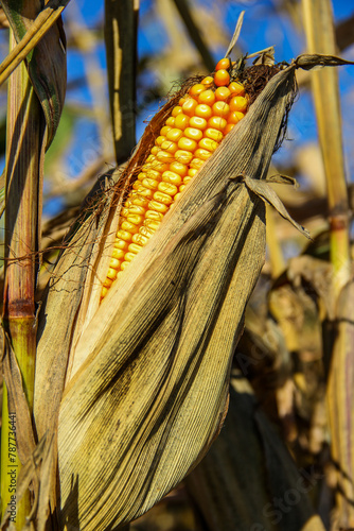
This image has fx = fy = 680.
Measured in 3D, the distance from the corn cob located at 177,160 to the husk leaf located at 162,338 is 8.1 cm.
Between the husk leaf located at 162,338 and the point at 116,104, the one that comes first in depth is the husk leaf located at 162,338.
The distance from the camera to the corn cob located at 177,160 is 30.9 cm.
Relative to the camera, the point at 285,76 sits at a depth of 31.1 cm.
